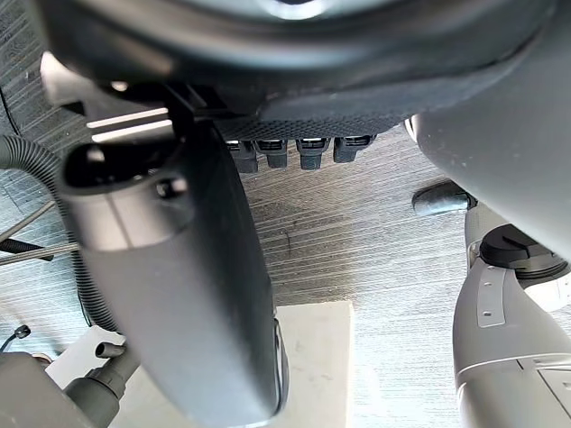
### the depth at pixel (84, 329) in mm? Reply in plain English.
Roughly 1192 mm.

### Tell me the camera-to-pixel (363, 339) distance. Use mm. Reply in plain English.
It's 897 mm away.

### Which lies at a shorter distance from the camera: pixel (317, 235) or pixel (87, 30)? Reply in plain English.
The nearer one is pixel (87, 30).

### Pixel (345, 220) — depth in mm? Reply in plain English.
Approximately 737 mm.

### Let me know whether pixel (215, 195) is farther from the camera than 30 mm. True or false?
True

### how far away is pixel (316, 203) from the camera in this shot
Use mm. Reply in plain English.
Estimated at 737 mm.

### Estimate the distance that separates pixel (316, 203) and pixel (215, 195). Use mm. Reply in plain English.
That's roughly 693 mm.

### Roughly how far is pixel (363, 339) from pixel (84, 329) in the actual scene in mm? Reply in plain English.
I'd say 1167 mm.

